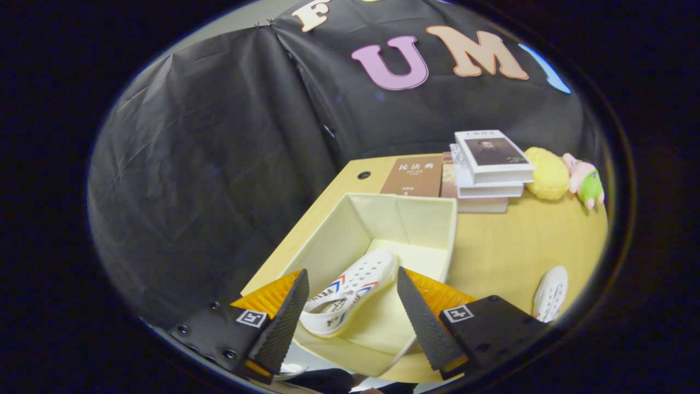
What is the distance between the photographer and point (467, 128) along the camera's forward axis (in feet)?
1.888

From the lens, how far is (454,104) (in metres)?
0.530

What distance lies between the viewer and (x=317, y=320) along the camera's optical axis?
198 mm

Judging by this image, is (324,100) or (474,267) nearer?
(474,267)

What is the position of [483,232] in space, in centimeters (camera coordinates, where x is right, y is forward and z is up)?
(28.4, 31.3, -7.1)

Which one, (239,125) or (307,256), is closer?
(307,256)

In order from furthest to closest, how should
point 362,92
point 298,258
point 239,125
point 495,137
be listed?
point 362,92, point 239,125, point 495,137, point 298,258

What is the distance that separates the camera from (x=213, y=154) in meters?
0.530

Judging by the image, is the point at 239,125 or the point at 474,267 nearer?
the point at 474,267

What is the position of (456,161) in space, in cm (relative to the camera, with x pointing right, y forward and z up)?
(28.4, 42.7, 13.6)

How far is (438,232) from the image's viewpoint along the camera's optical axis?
11.17 inches

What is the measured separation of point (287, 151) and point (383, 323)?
2.729 ft

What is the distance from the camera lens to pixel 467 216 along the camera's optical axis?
363 millimetres

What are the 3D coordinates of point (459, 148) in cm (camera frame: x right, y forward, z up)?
(33.0, 46.8, 19.9)

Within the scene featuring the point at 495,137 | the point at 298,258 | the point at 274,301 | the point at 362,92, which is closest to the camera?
the point at 274,301

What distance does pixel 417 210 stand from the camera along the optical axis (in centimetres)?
26.7

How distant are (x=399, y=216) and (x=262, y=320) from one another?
27.6 cm

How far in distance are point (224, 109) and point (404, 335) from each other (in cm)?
101.3

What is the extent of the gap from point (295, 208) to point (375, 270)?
26.09 inches

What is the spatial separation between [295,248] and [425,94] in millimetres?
814

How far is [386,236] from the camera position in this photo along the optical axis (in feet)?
1.257

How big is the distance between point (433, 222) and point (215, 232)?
29.84 inches

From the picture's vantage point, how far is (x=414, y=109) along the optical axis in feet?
2.100
